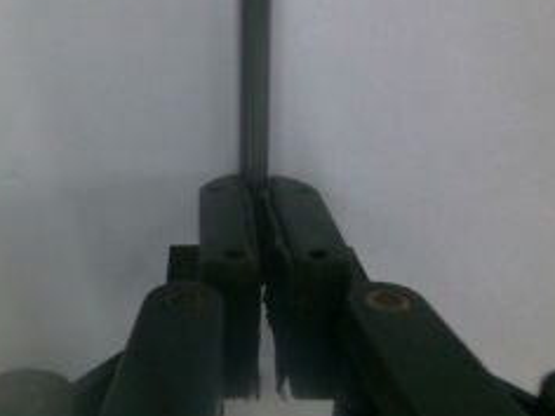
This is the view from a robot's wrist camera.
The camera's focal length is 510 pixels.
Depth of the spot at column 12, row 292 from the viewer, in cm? That's 10.9 cm.
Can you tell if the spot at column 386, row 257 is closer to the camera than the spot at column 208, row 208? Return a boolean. False
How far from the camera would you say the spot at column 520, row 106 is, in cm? Its depth is about 10.9 cm.
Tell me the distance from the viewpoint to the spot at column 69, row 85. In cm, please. 9.9 cm or so.
